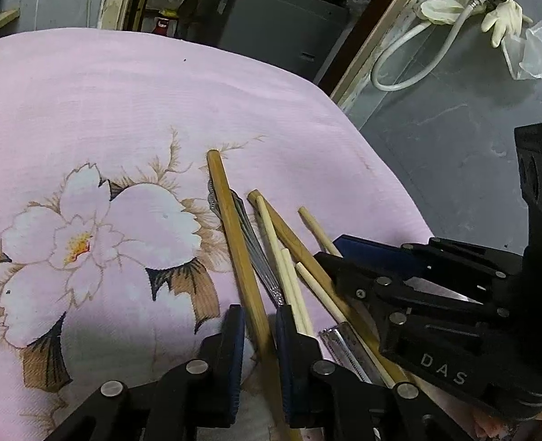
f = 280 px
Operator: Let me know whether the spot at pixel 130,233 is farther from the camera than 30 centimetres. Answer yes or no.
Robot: No
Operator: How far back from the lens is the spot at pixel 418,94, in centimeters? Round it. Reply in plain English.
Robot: That's 70 centimetres.
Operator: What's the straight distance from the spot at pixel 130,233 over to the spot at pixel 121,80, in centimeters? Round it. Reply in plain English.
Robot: Around 15 centimetres, point to point.
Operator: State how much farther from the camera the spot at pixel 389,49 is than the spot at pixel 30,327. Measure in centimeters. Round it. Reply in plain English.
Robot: The gap is 48 centimetres.
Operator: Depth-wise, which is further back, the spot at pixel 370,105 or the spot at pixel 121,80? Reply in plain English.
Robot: The spot at pixel 370,105 is farther.
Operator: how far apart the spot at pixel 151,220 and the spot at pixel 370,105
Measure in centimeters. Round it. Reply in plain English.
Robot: ~90 centimetres
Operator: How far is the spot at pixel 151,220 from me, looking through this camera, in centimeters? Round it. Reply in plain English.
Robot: Its depth is about 12 centimetres.
